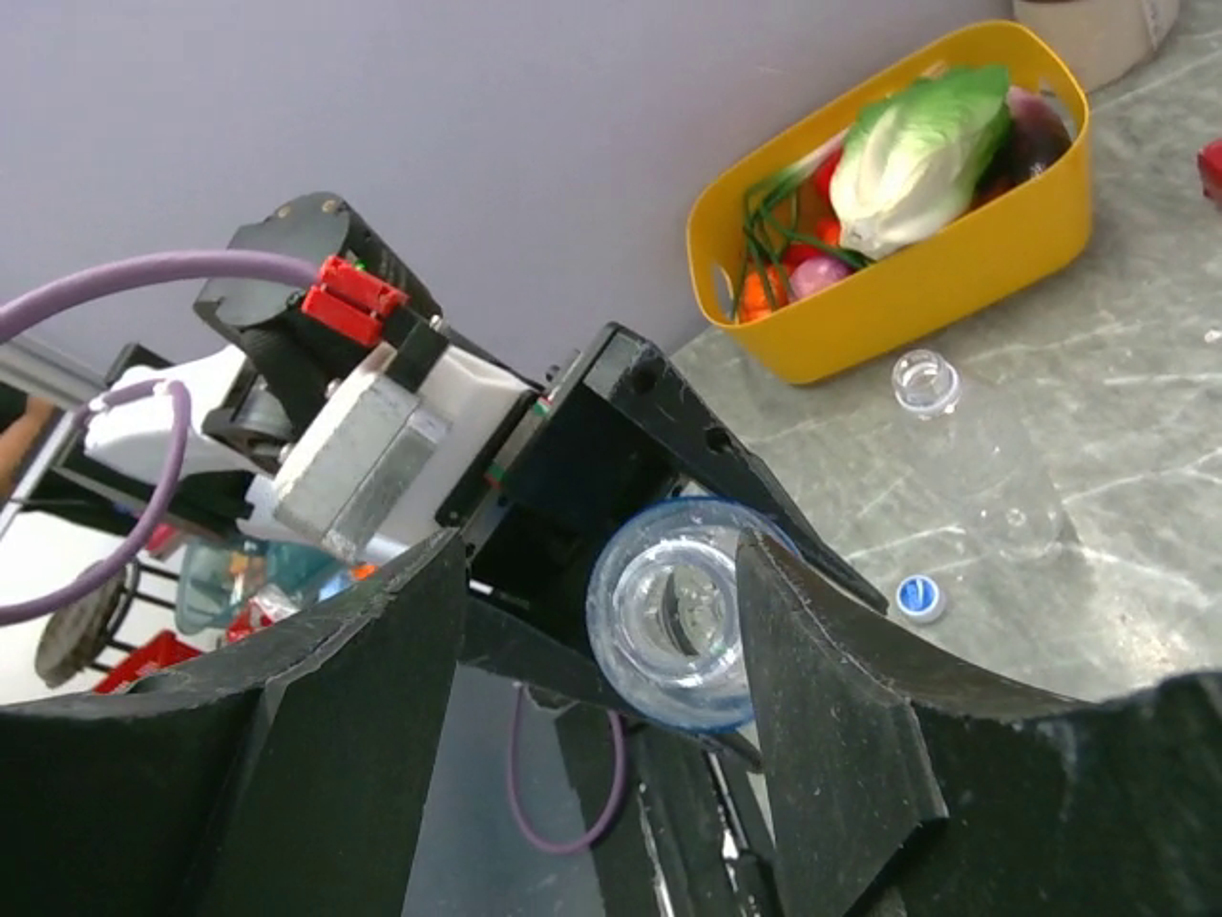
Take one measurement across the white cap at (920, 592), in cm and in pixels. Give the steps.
Physical size ≈ 3.3 cm
Opposite edges: (920, 575), (920, 623)
Size in the image = 623 - 575 = 48 px
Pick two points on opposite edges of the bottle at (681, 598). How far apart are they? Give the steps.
Physical size ≈ 5.8 cm
Opposite edges: (655, 719), (704, 497)
Size in the image = √((704 - 655)² + (719 - 497)²) = 227 px
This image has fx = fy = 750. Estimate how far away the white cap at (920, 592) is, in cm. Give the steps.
Depth = focal length × physical size / size in the image = 750 × 3.3 / 48 = 51.6 cm
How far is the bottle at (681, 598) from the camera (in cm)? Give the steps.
Depth = focal length × physical size / size in the image = 750 × 5.8 / 227 = 19.2 cm
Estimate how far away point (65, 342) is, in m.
0.675
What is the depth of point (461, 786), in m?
0.703
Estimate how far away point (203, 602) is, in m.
1.076
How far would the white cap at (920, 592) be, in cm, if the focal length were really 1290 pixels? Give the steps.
Depth = focal length × physical size / size in the image = 1290 × 3.3 / 48 = 88.7 cm
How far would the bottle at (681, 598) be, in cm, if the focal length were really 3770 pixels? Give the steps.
Depth = focal length × physical size / size in the image = 3770 × 5.8 / 227 = 96.3 cm
